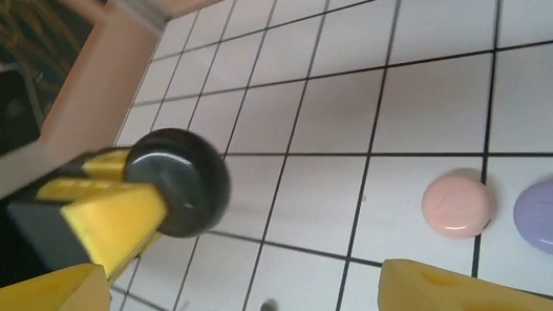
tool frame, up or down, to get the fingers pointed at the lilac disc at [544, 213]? The gripper should go down.
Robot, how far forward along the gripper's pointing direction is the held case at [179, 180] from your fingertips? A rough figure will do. 0.07 m more.
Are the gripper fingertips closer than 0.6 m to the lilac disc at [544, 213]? Yep
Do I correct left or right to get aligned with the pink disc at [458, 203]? Pretty sure it's right.
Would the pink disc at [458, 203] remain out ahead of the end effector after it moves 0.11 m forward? Yep
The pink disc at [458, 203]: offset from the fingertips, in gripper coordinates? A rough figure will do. It's 0.16 m right, 0.11 m down and 0.18 m forward.
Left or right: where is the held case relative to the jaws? Confirmed: left.
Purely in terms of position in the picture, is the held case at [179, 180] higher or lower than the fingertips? The held case at [179, 180] is higher in the picture.
